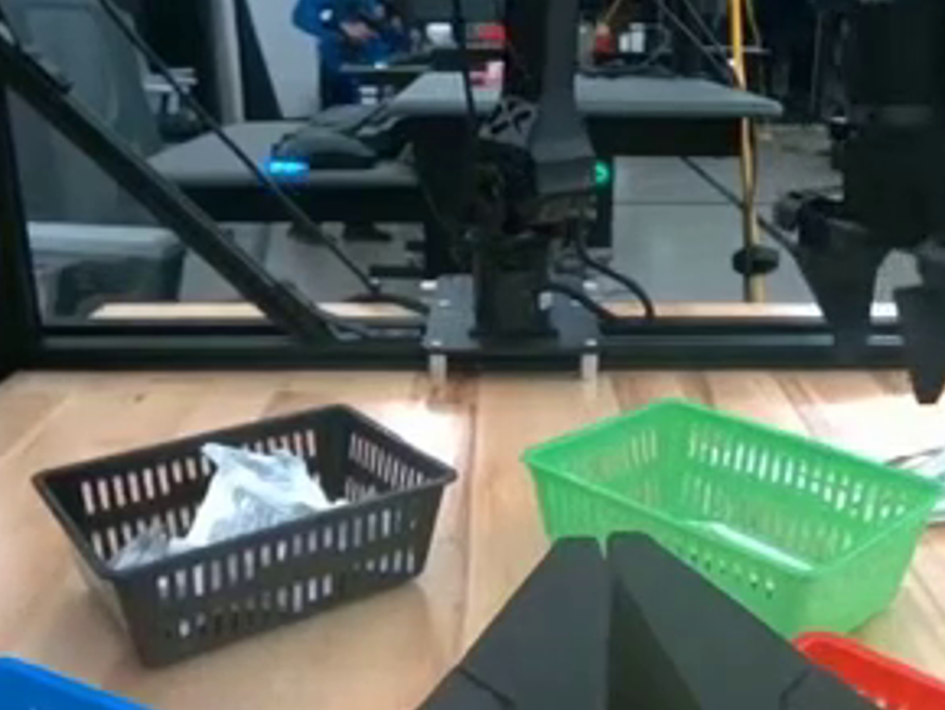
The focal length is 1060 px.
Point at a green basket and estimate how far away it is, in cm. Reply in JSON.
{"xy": [666, 470], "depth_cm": 54.2}
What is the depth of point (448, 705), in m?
0.068
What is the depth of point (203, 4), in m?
3.261
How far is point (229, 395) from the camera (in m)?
0.723
